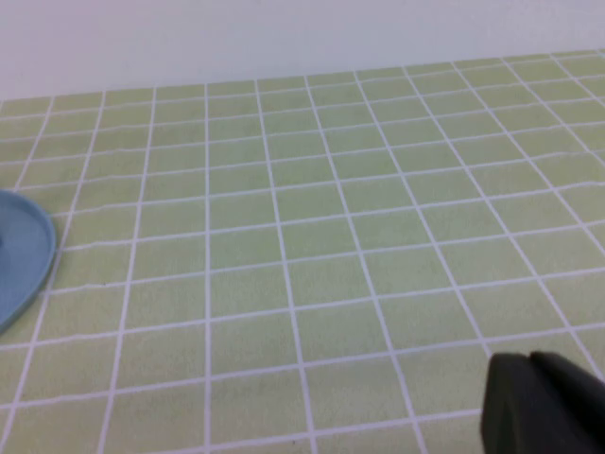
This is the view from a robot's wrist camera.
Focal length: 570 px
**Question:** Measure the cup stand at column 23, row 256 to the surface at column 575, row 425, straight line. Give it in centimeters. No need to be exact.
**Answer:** Looks like 36 cm.

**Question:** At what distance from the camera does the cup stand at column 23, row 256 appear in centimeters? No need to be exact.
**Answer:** I'd estimate 37 cm.

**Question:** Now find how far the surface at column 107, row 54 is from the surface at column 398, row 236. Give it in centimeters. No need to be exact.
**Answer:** I'd say 34 cm.

